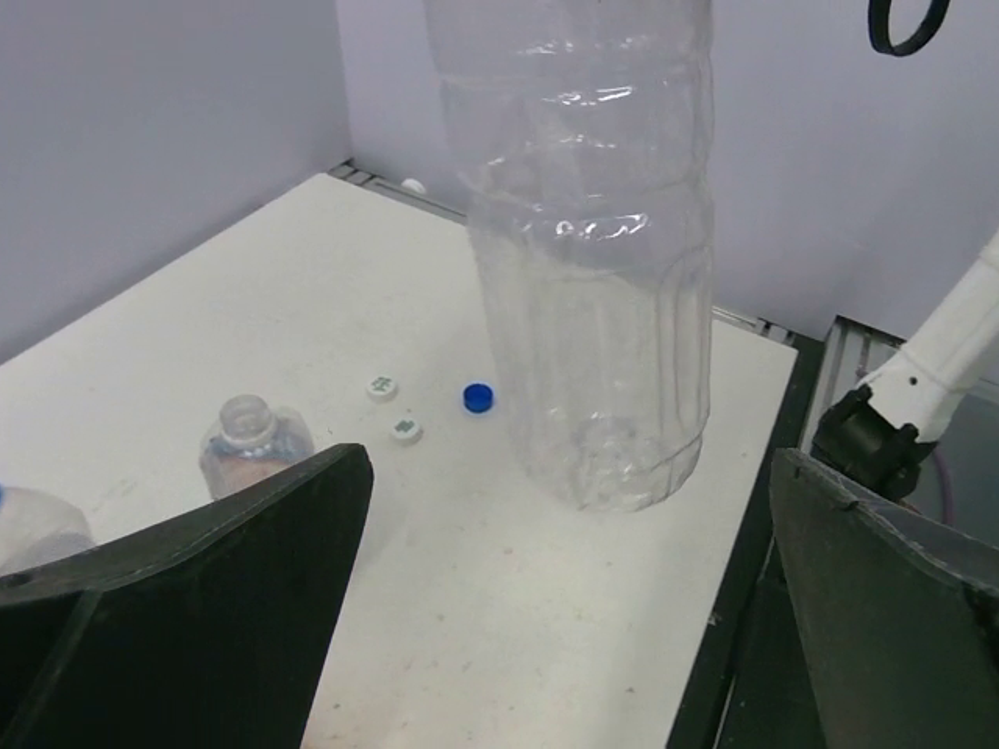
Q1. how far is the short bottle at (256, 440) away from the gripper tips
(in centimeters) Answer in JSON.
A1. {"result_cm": 32}

